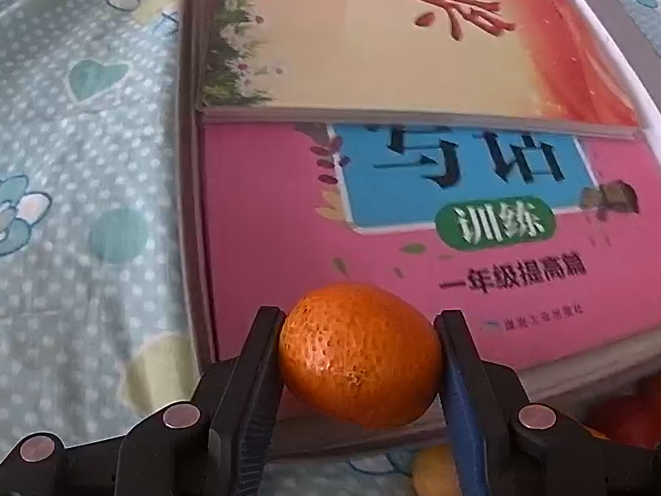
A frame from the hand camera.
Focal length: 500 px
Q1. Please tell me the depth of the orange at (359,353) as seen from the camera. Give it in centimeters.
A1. 9.2 cm

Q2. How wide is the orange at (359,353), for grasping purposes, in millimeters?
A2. 35 mm

